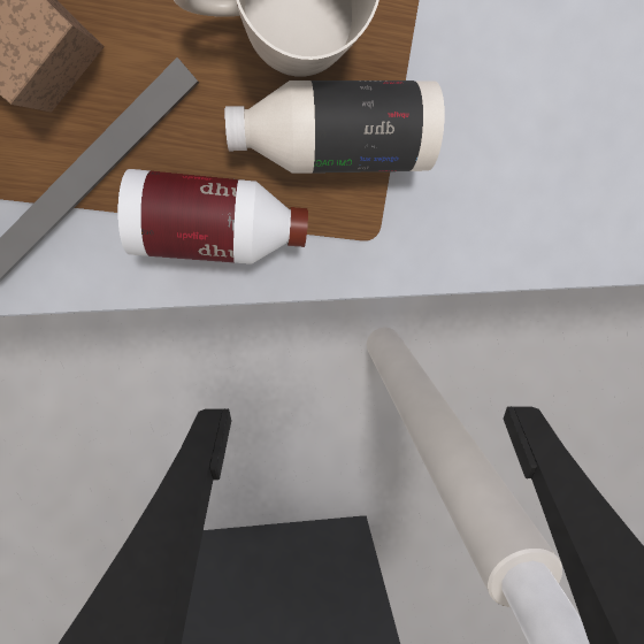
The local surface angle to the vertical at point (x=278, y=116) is 56°.
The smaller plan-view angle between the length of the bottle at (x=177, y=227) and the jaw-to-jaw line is 7°.
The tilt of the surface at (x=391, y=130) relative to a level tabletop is 6°.
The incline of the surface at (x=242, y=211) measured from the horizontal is 23°.
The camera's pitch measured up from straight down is 20°.
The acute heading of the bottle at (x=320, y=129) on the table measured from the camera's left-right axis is 1°.
